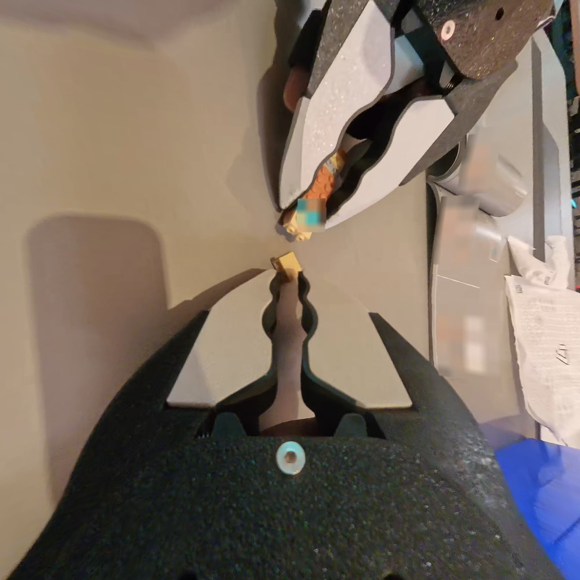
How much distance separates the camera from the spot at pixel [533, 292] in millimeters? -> Somewhere near 314 millimeters.
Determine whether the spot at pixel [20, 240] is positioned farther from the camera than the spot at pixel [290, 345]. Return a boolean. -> False
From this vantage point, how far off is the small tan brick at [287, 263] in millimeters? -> It's roughly 149 millimeters from the lens.
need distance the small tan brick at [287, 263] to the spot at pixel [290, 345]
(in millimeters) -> roughly 50 millimeters
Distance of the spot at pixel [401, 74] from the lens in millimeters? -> The spot at pixel [401, 74] sits about 131 millimeters away.
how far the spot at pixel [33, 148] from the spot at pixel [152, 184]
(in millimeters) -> 43 millimeters
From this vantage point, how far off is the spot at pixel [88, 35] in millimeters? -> Around 115 millimeters.
